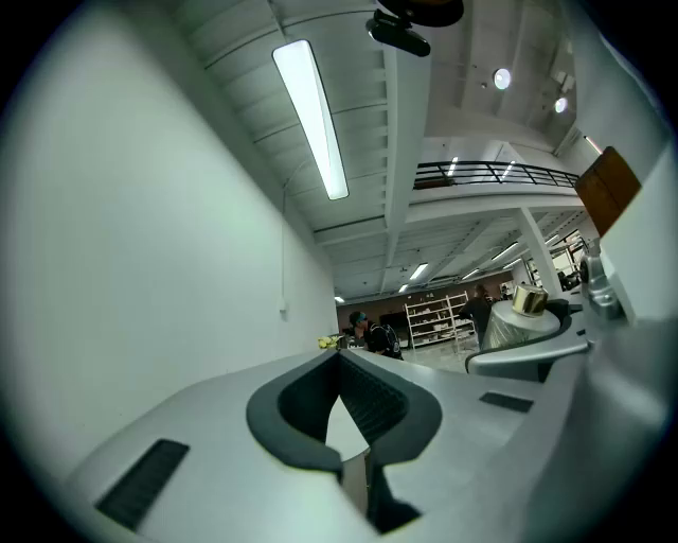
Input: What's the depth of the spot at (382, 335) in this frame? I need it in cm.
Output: Estimated at 214.3 centimetres.
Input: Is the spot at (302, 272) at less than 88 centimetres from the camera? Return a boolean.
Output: False
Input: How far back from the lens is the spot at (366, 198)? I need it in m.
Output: About 1.839 metres from the camera.
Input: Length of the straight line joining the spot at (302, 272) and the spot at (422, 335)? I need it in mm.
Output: Around 4814 millimetres.
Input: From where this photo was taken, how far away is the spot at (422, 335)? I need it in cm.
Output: Maybe 469.7 centimetres.
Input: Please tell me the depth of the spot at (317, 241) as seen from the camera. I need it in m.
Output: The camera is 2.348 metres from the spot at (317, 241).
